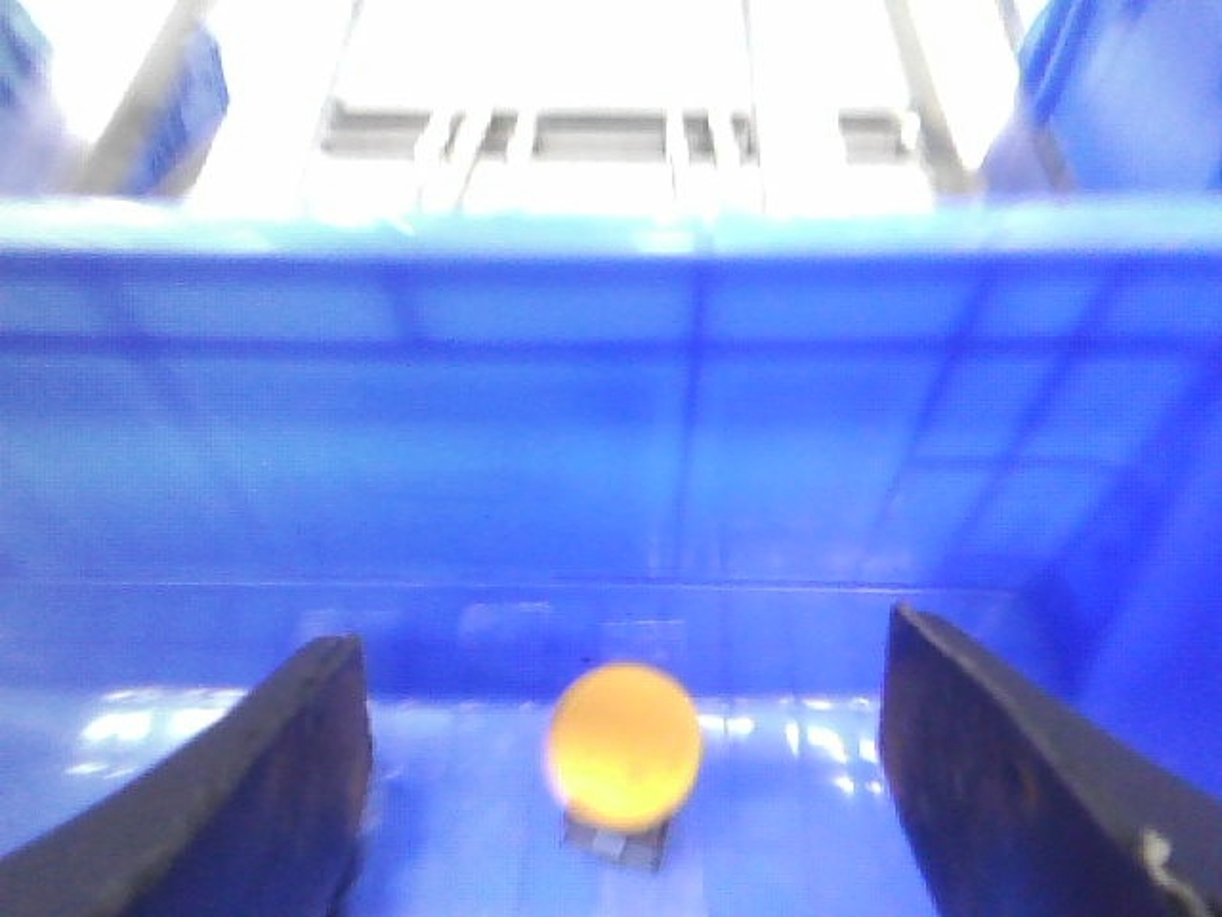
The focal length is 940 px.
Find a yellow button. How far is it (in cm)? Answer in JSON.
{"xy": [625, 726], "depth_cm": 23.2}
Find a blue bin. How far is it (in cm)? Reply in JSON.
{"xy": [527, 453], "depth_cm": 27.4}
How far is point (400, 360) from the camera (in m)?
0.242
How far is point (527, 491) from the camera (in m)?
0.290
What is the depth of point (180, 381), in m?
0.251
